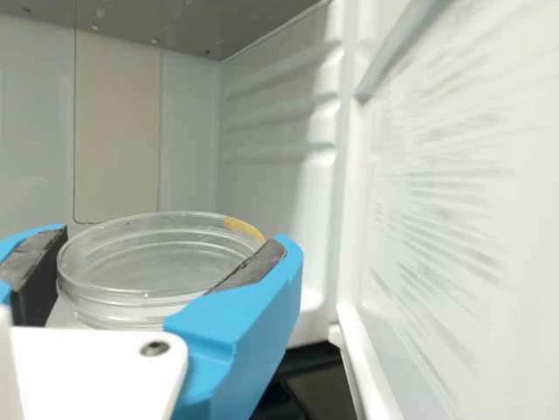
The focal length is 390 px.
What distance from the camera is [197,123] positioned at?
0.524 metres

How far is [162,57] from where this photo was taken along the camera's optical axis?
0.486 metres

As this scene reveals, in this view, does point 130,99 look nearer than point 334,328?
No

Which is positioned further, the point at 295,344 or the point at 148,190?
the point at 148,190

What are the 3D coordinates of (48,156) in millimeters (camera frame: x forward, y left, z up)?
(435, 253, 58)

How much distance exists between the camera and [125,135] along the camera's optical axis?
1.566 feet

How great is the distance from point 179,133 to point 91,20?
0.509 feet

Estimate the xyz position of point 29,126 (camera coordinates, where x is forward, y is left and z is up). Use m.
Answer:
(0.422, 0.267, 0.088)

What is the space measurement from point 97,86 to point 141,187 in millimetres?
126

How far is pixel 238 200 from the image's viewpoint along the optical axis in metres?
0.496

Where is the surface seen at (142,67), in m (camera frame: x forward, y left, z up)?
(0.477, 0.164, 0.170)

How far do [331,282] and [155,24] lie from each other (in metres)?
0.324

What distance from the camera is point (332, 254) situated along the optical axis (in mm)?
348

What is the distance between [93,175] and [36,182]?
0.058 m

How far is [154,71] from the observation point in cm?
48.4

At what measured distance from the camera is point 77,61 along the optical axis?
17.35 inches

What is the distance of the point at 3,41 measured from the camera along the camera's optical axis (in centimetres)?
40.1

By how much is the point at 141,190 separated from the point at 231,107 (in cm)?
15.6

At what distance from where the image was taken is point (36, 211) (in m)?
0.433

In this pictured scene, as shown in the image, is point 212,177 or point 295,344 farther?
point 212,177

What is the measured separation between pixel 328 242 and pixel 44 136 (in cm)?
32.9
